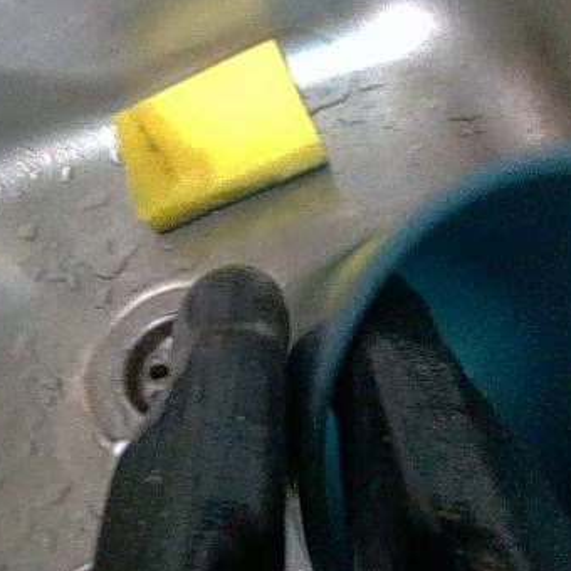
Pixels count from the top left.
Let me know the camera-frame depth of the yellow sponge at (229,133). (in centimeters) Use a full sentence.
Measured from the camera, the yellow sponge at (229,133) is 32.0 cm away.
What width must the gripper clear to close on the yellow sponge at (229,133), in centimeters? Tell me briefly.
Edge to edge, the yellow sponge at (229,133) spans 9.0 cm.
